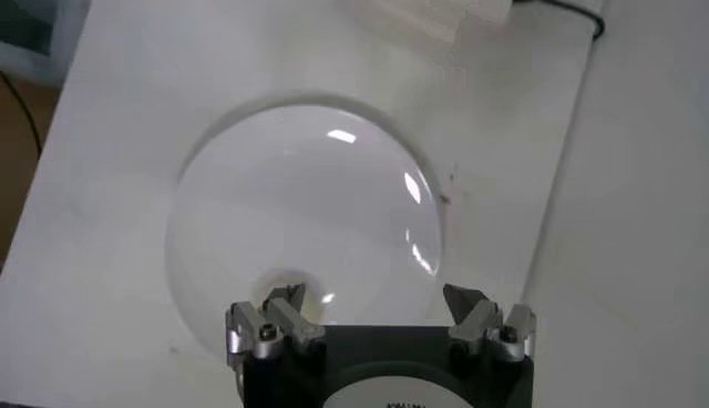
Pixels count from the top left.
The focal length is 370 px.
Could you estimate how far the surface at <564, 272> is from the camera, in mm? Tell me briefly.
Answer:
The surface at <564, 272> has a depth from the camera of 499 millimetres.
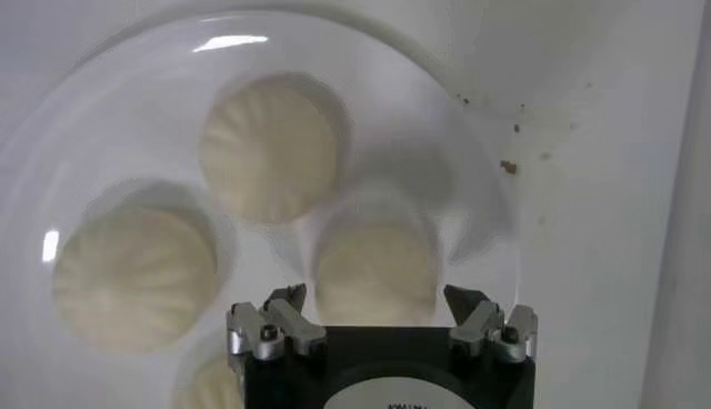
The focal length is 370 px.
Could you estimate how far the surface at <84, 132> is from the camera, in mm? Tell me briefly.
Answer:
The surface at <84, 132> has a depth from the camera of 203 millimetres.
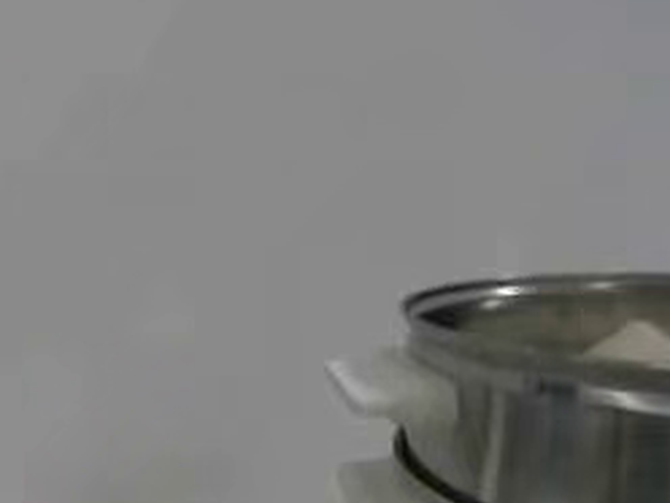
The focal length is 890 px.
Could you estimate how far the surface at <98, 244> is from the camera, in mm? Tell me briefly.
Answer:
The surface at <98, 244> has a depth from the camera of 682 millimetres.
